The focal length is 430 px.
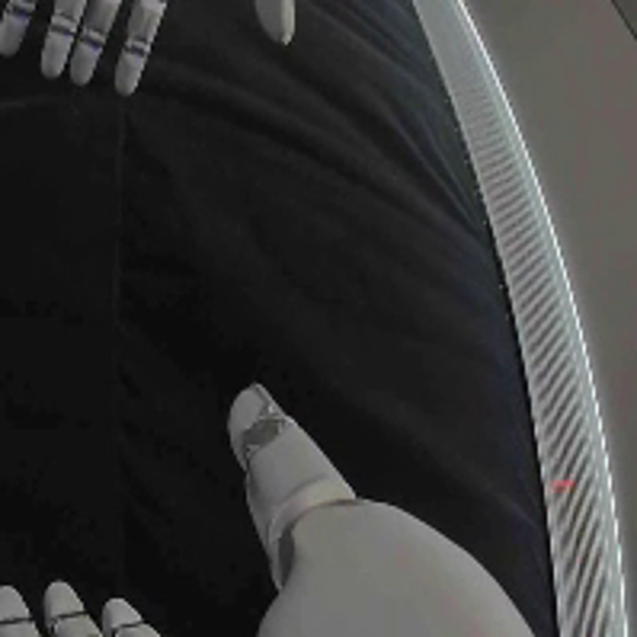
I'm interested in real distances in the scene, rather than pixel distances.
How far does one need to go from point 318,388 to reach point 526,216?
1.14 m

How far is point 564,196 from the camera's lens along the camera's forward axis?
1.45m

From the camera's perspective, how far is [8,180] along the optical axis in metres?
0.59

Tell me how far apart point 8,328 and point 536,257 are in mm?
1542

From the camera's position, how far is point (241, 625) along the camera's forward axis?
536 millimetres

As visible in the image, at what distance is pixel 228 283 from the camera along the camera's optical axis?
0.77m

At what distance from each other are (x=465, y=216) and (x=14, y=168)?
1.35 metres

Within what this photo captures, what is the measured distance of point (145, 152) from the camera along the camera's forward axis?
2.543 ft

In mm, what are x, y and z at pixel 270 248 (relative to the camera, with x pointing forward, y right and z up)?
(865, -92, 113)

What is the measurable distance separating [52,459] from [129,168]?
447 mm

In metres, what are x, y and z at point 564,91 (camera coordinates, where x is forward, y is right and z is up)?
(1.504, 0.919, 0.737)

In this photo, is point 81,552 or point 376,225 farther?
point 376,225

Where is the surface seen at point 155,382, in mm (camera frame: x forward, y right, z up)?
(611, -241, -69)

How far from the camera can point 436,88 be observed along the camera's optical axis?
6.159ft

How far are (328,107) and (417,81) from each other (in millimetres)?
720

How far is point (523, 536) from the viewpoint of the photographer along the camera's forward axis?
1.07m

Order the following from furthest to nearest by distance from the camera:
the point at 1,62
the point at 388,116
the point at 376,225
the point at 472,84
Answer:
the point at 472,84 > the point at 388,116 > the point at 376,225 > the point at 1,62

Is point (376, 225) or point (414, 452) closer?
point (414, 452)

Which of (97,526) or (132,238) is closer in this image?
(97,526)

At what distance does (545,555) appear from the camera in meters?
1.12

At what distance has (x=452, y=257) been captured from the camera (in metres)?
1.34

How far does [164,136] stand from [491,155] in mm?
1339

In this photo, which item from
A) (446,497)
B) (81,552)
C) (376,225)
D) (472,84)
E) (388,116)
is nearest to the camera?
(81,552)
